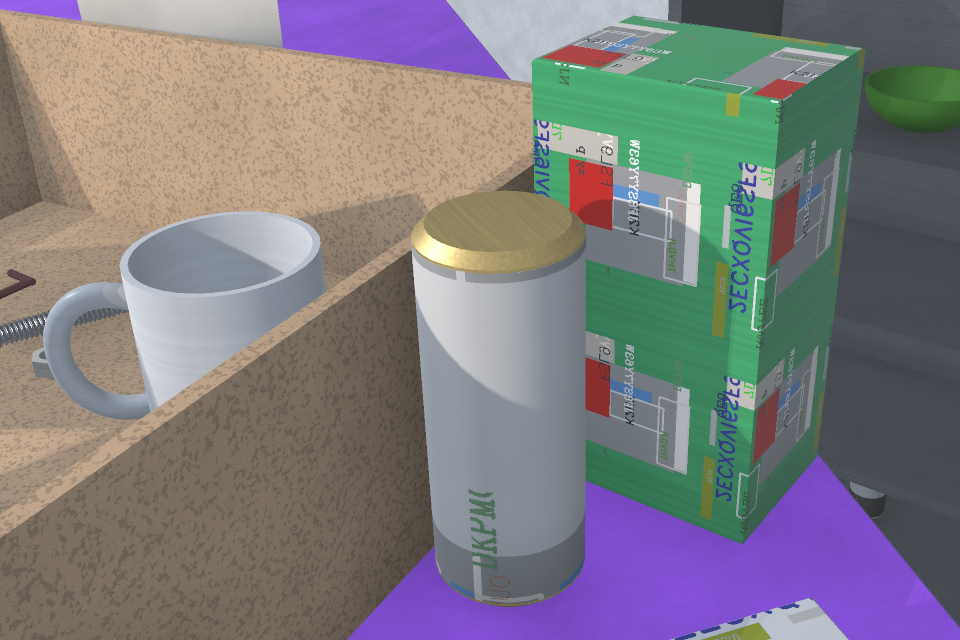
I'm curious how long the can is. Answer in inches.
5.4 inches.
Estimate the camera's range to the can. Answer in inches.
13.8 inches.
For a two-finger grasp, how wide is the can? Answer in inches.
2.0 inches.
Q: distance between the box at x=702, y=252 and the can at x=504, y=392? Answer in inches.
3.3 inches.
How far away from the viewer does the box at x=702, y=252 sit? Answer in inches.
14.9 inches.
